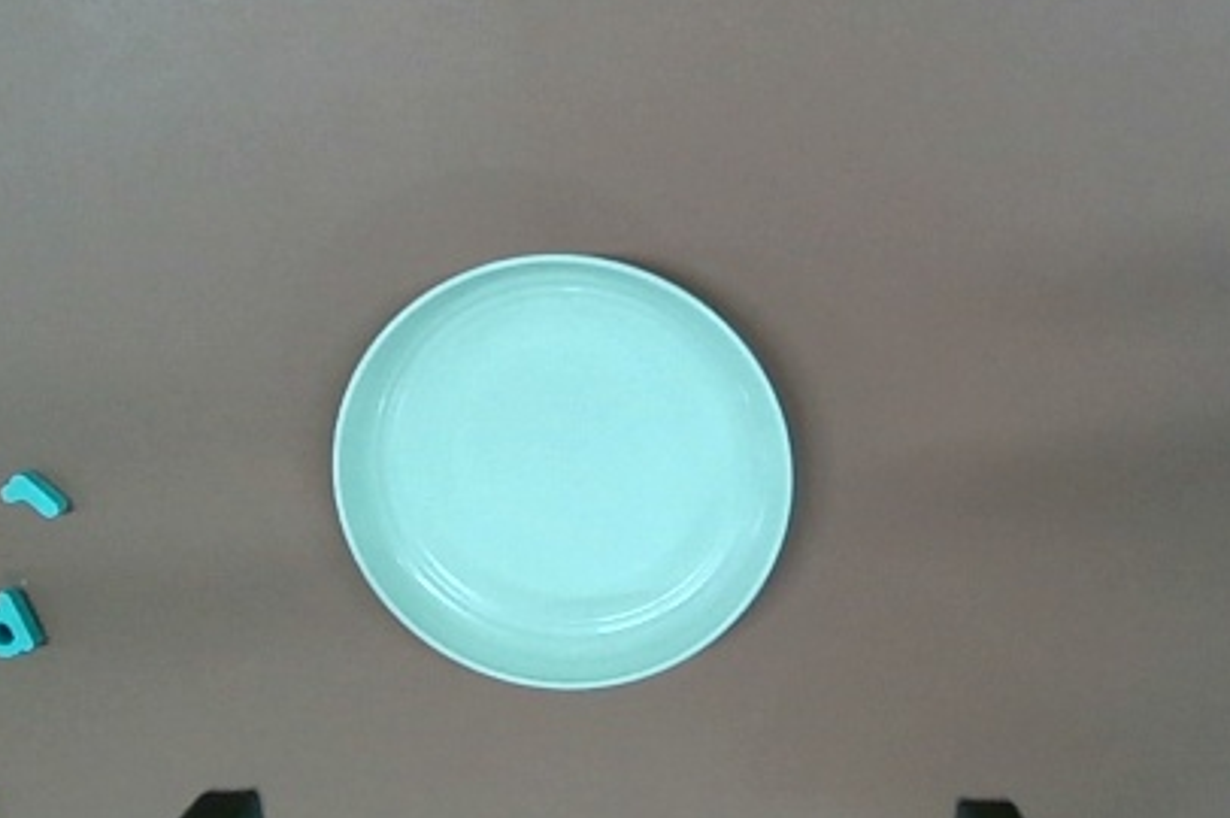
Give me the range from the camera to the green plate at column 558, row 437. That's 52.6 centimeters.
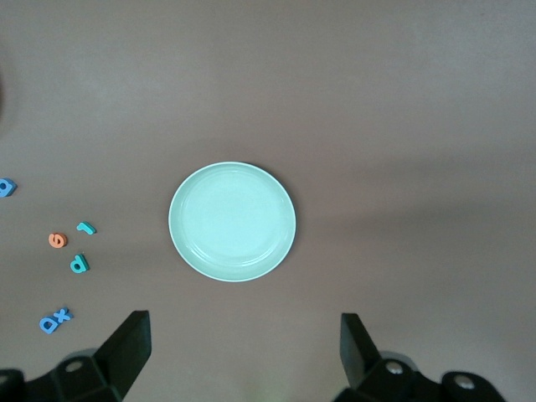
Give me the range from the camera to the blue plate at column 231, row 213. That's 52.6 centimeters.
